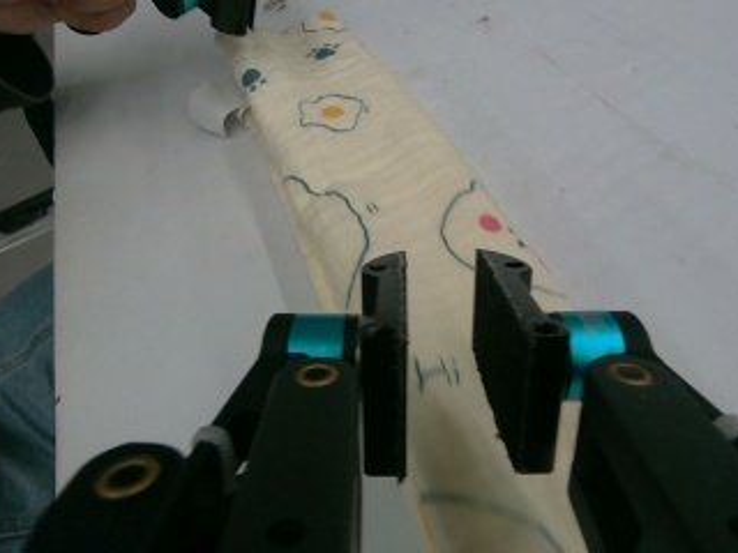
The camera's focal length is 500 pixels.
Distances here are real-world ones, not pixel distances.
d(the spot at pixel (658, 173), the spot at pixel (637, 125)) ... 2.7 centimeters.
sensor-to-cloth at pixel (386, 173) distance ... 20.3 centimeters.
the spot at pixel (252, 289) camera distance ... 20.9 centimeters.
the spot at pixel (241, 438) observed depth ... 6.6 centimeters.
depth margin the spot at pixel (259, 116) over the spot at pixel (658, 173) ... 6.2 centimeters.
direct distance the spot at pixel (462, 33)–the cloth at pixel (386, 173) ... 11.6 centimeters.
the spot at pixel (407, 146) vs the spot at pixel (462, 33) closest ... The spot at pixel (407, 146).
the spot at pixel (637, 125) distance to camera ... 19.7 centimeters.
